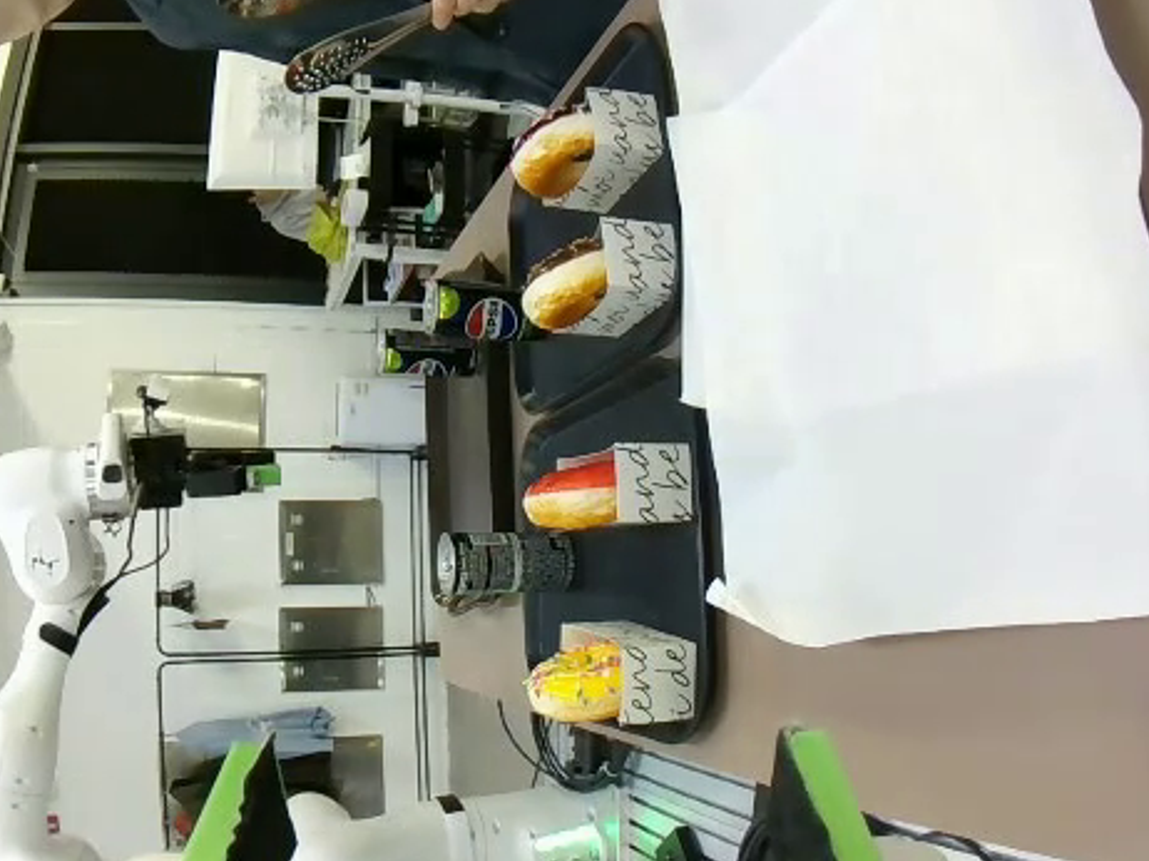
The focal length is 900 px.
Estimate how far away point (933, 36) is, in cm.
33.8
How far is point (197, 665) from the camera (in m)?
3.41
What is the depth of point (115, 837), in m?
3.36
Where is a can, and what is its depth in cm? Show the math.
Pixel: (414, 354)
Edge pixels: (379, 353), (476, 353)
Apparent size = 476 − 379 = 97 px
Actual size ≈ 11.3 cm
Depth = focal length × actual size / apparent size = 900 × 11.3 / 97 = 104.8 cm
